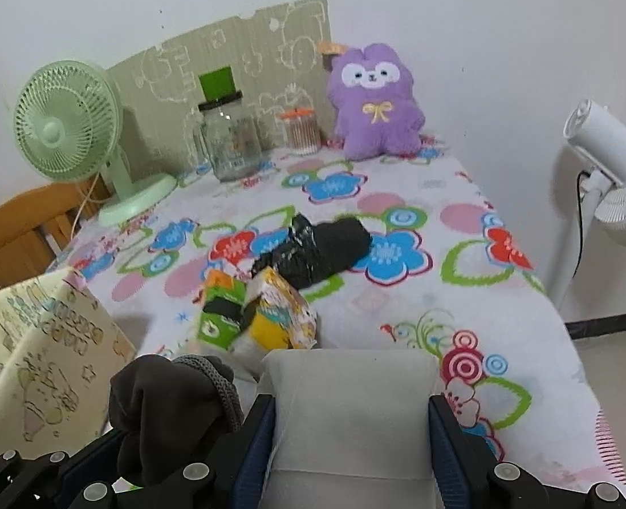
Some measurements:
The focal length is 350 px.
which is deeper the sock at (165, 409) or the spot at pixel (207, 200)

I'd go with the spot at pixel (207, 200).

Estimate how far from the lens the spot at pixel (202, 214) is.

The camera is 48.5 cm from the spot at pixel (202, 214).

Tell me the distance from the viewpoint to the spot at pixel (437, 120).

61.5 cm or so.

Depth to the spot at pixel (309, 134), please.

Roughly 58.2 cm from the viewpoint.

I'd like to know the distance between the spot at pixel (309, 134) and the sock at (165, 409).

Roughly 54.5 cm in a straight line.

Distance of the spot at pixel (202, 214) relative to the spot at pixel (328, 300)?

28.6 cm or so.

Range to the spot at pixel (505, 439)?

Approximately 15.1 cm.

